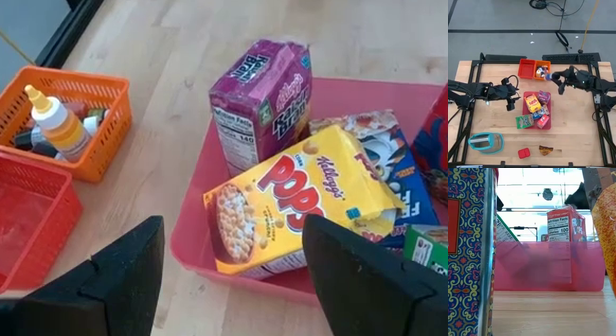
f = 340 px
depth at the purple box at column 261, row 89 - 23.0 centimeters
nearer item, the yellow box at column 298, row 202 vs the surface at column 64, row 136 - the yellow box at column 298, row 202
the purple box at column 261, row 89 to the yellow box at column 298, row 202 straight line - 8.0 centimeters
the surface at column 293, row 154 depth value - 25.4 centimeters
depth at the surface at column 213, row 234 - 26.9 centimeters
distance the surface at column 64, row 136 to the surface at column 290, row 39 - 29.5 centimeters
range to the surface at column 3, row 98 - 37.0 centimeters
